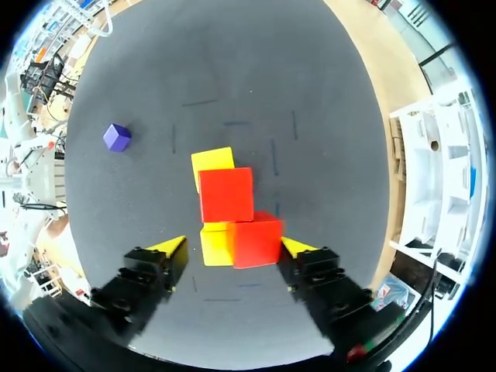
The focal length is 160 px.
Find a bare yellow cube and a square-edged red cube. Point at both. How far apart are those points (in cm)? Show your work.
Bare yellow cube: at (215, 253), depth ~ 11.9 cm
Square-edged red cube: at (226, 189), depth ~ 9.0 cm
Difference across the image ~ 5.4 cm
Depth difference = 11.9 - 9.0 = 2.9 cm
Total distance = sqrt(difference across the image**2 + depth difference**2) = sqrt(5.4**2 + 2.9**2) = 6.1 cm
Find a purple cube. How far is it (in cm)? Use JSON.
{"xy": [118, 136], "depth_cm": 18.1}
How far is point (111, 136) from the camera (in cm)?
18.1
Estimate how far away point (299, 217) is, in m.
0.20
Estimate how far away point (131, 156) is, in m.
0.21
